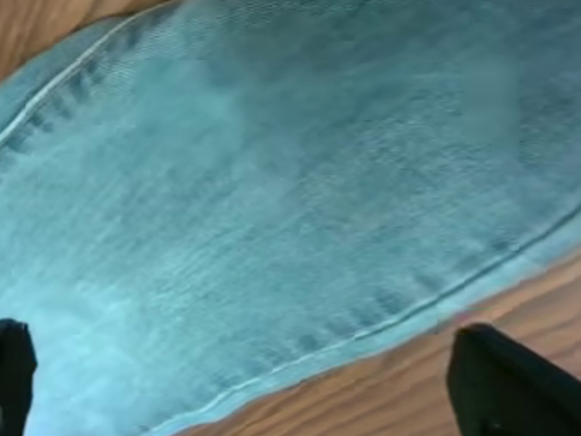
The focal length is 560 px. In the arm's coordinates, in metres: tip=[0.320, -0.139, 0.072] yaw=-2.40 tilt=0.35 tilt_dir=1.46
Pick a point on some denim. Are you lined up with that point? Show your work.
Denim: pixel (348, 133)
Going straight down, the gripper lands at: (317, 104)
Gap right in the image ≈ 0.010 m
Gap up in the image ≈ -0.007 m
Image right, in the arm's axes = (cos(yaw), sin(yaw)) = (cos(-2.40), sin(-2.40)) = (-0.737, -0.675)
Image up, in the arm's axes = (-sin(yaw), cos(yaw)) = (0.675, -0.737)
Move = gap right × image right + gap up × image up = 0.010 × (-0.737, -0.675) + (-0.007) × (0.675, -0.737) = (-0.012, -0.002) m
New position = tip + move = (0.320, -0.139) + (-0.012, -0.002) = (0.308, -0.141) m
Length of the move = √((-0.012)² + (-0.002)²) = 0.012 m
Lined up (within 0.02 m)? 0.012 < 0.02, so yes
